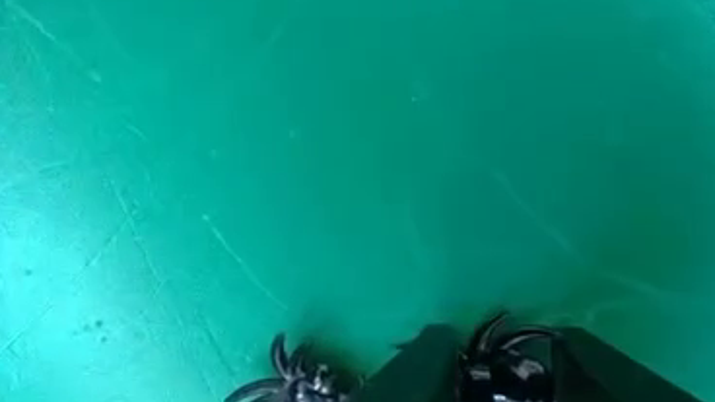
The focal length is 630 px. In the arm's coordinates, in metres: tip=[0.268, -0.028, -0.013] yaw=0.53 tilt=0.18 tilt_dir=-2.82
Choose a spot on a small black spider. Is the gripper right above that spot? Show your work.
Small black spider: at (508, 379)
Spot straight below the gripper: (513, 352)
Offset right in the picture ≈ 0.001 m
Offset up in the picture ≈ 0.001 m
Picture right, in the arm's axes = (cos(yaw), sin(yaw)) = (cos(0.53), sin(0.53)) = (0.863, 0.506)
Picture up, in the arm's axes = (-sin(yaw), cos(yaw)) = (-0.506, 0.863)
Move = offset right * picture right + offset up * picture up = 0.001 * (0.863, 0.506) + 0.001 * (-0.506, 0.863) = (0.000, 0.001) m
Target = tip + move = (0.268, -0.028) + (0.000, 0.001) = (0.268, -0.027) m
Length of the move = sqrt(0.000^2 + 0.001^2) = 0.001 m
Lined up (within 0.02 m)? 0.001 < 0.02, so yes
